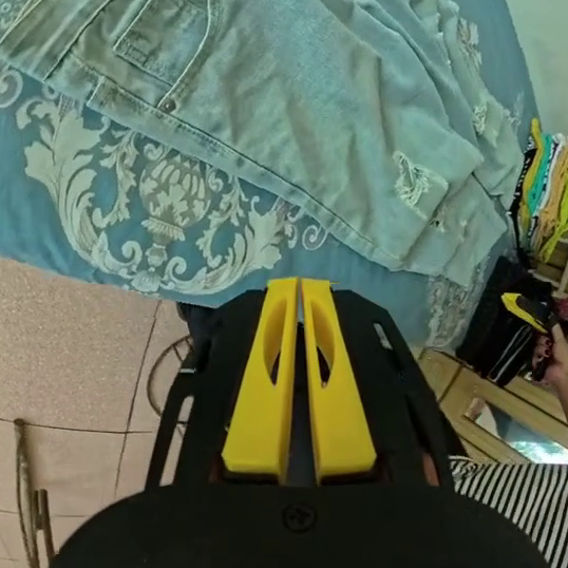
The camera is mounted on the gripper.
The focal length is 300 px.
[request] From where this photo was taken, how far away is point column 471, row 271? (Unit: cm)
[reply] approximately 114.7 cm
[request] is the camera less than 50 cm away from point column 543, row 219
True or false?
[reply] false
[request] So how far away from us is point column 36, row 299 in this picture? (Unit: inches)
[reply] approximately 41.3 in
